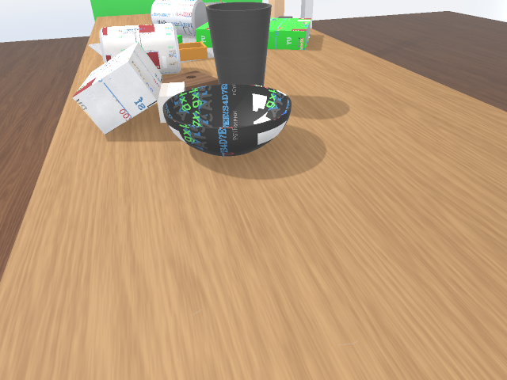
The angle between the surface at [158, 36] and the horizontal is 48 deg.
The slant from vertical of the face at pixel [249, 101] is 28 deg.
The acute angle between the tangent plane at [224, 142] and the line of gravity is 23 deg.
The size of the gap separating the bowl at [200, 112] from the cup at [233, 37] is 36 millimeters.
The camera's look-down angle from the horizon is 32 deg.
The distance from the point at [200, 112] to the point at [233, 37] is 94 millimeters.
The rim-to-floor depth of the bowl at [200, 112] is 38 millimeters.
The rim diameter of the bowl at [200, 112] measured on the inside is 122 millimeters.
